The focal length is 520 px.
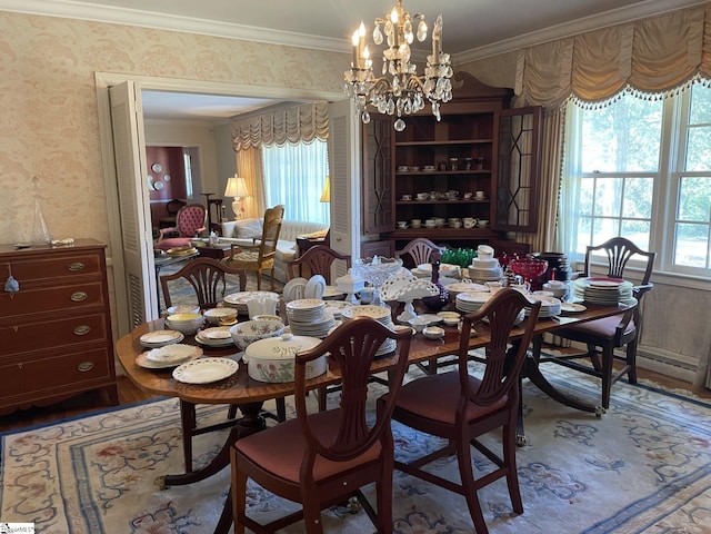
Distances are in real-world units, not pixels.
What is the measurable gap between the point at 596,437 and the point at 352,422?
5.95ft

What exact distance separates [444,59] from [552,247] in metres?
2.42

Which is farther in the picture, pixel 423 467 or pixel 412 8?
pixel 412 8

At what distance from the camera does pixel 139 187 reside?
3455 millimetres

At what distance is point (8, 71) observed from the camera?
10.8 feet

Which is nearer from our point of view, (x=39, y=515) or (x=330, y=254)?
(x=39, y=515)

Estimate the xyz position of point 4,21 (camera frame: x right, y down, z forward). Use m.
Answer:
(-2.17, -1.52, 3.23)

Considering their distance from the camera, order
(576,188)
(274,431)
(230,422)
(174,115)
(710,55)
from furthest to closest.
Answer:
(174,115)
(576,188)
(710,55)
(230,422)
(274,431)

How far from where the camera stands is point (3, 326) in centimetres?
308

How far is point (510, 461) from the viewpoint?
2.24 m

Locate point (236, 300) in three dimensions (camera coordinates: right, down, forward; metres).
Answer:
(-0.61, 0.17, 2.65)

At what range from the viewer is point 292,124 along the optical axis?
777 centimetres

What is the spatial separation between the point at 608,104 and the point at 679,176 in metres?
0.73

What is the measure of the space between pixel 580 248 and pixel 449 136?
5.26 feet

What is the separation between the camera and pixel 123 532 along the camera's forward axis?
2.17 m

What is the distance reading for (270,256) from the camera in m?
6.76

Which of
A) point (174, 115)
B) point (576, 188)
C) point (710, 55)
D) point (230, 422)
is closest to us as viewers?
point (230, 422)

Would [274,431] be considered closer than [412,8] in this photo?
Yes

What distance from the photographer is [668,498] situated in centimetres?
234

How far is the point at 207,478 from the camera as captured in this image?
253 cm

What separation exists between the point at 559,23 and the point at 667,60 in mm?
912

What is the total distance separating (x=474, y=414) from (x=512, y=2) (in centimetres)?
279

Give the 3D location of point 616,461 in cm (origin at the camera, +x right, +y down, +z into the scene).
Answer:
(132, 98, 265)
